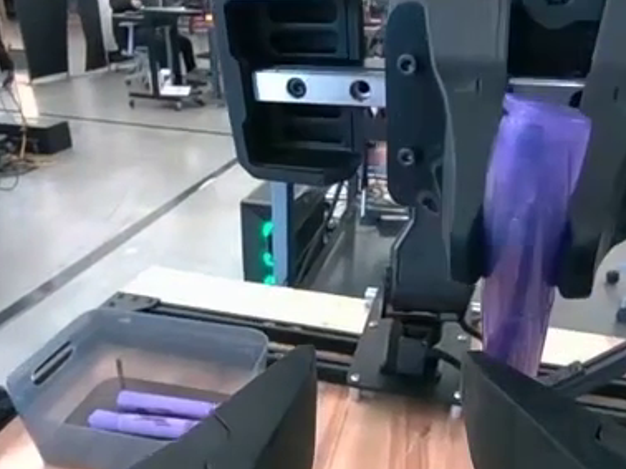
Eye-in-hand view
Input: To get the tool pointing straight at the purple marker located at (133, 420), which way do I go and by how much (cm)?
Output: Move 21.2 cm to the left and 22.9 cm down to align with the purple marker located at (133, 420).
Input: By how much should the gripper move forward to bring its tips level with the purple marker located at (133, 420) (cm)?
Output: Estimated 32.1 cm.
